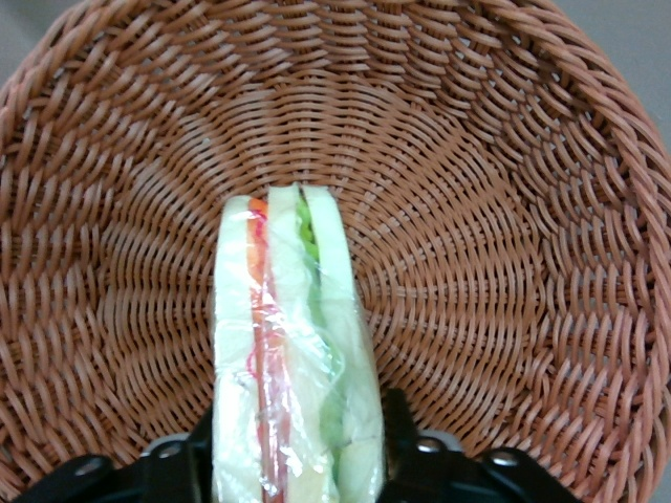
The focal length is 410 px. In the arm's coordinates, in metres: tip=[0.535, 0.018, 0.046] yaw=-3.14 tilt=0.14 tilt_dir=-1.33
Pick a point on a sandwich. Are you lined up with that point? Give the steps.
Sandwich: at (295, 357)
Spot straight below the gripper: (308, 387)
Error right in the picture: about 0.002 m
Error up in the picture: about 0.026 m
Picture right, in the arm's axes = (cos(yaw), sin(yaw)) = (cos(-3.14), sin(-3.14)) = (-1.000, -0.002)
Picture up, in the arm's axes = (-sin(yaw), cos(yaw)) = (0.002, -1.000)
Move = error right * picture right + error up * picture up = 0.002 * (-1.000, -0.002) + 0.026 * (0.002, -1.000) = (-0.002, -0.026) m
Target = tip + move = (0.535, 0.018) + (-0.002, -0.026) = (0.533, -0.008) m
Distance to move = sqrt((-0.002)^2 + (-0.026)^2) = 0.026 m
Lined up (within 0.02 m)? 0.026 >= 0.02, so no
